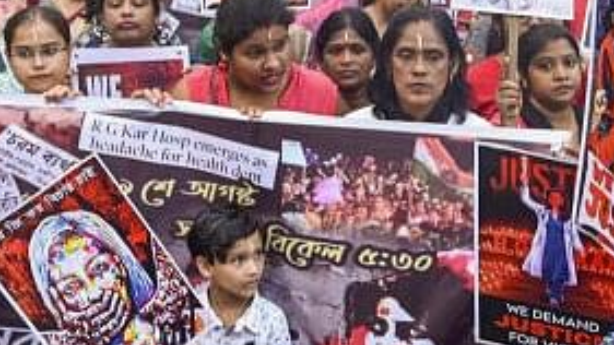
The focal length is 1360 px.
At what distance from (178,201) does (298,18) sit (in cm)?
398

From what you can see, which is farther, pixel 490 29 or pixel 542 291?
pixel 490 29

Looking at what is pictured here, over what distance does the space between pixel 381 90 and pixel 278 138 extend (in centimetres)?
55

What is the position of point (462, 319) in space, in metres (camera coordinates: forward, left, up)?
(3.62, -0.41, -0.39)

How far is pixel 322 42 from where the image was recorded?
16.9ft

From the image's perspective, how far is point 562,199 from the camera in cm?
332

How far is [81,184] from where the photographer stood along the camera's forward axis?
354 cm

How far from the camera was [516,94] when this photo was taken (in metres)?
4.50

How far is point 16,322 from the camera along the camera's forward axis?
390cm

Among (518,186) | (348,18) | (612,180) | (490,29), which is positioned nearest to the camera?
(612,180)

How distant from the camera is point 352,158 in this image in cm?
368

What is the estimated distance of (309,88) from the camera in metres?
4.37

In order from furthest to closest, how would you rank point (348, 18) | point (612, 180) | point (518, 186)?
1. point (348, 18)
2. point (518, 186)
3. point (612, 180)

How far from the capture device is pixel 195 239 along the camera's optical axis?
11.6 feet

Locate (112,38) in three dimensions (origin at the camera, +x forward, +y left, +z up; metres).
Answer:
(5.65, 0.81, 0.56)

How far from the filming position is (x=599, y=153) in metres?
2.52

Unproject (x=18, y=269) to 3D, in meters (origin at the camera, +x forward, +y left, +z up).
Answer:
(3.56, 0.75, -0.25)

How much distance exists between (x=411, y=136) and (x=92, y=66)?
5.64 ft

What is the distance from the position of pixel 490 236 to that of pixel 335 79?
6.00 feet

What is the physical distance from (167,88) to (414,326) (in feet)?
5.43

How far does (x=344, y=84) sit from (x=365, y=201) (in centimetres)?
151

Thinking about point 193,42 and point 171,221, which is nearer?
point 171,221

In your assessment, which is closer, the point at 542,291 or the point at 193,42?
the point at 542,291
